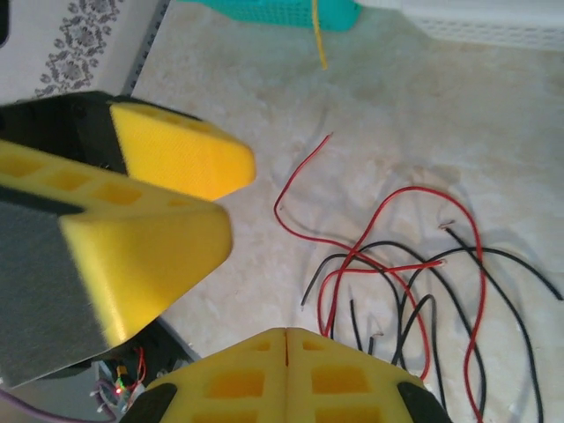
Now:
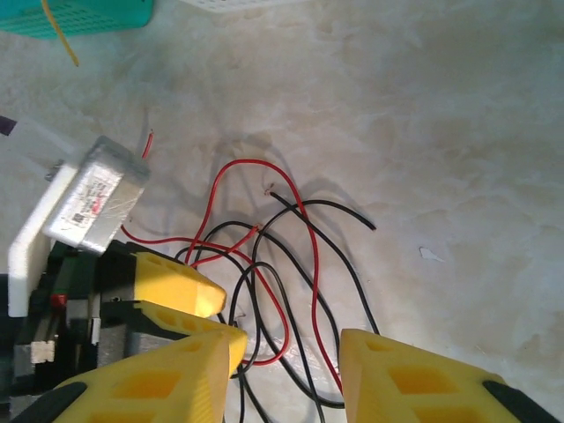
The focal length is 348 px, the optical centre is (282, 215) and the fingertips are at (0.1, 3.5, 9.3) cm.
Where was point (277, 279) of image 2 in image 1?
[433, 313]
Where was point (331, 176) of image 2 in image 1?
[522, 232]
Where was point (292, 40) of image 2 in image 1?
[511, 85]
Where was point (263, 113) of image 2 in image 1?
[458, 148]
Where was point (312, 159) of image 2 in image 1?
[503, 208]
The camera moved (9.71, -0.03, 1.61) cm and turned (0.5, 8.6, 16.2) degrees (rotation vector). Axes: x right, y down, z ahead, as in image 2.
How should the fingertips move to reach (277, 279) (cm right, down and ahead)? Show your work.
Same point in image 1: (433, 313)
Lens distortion: small
Corrected for the turn = (433, 313) rotated by (-0.5, -8.6, -16.2) degrees = (395, 274)
Parallax in x = 395 - 277 = 118 px
Pixels from centre = 395 - 282 = 113 px
Depth = (focal length * move right - pixels from centre * move ahead) / parallax = (348 * 9.71 - 113 * 1.61) / 118 = (3379.08 - 181.93) / 118 = 3197.15 / 118 = 27.1 cm
Right of the camera = (x - centre x) * depth / focal length = (277 - 282) * 27.1 / 348 = -0.4 cm
Down from the camera = (y - centre y) * depth / focal length = (279 - 215) * 27.1 / 348 = 5.0 cm
Offset = (right, down, depth) - fingertips = (-0.4, 5.0, 27.1) - (0.1, 3.5, 9.3) = (-0.5, 1.5, 17.8) cm
Would closing now pinch that exact spot? no
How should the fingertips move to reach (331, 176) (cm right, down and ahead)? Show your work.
Same point in image 1: (522, 232)
Lens distortion: small
Corrected for the turn = (522, 232) rotated by (-0.5, -8.6, -16.2) degrees = (448, 178)
Parallax in x = 448 - 331 = 117 px
Pixels from centre = 448 - 282 = 166 px
Depth = (focal length * move right - pixels from centre * move ahead) / parallax = (348 * 9.71 - 166 * 1.61) / 117 = (3379.08 - 267.26) / 117 = 3111.82 / 117 = 26.6 cm
Right of the camera = (x - centre x) * depth / focal length = (331 - 282) * 26.6 / 348 = 3.7 cm
Down from the camera = (y - centre y) * depth / focal length = (176 - 215) * 26.6 / 348 = -3.0 cm
Offset = (right, down, depth) - fingertips = (3.7, -3.0, 26.6) - (0.1, 3.5, 9.3) = (3.6, -6.5, 17.3) cm
Would closing now pinch that exact spot? no
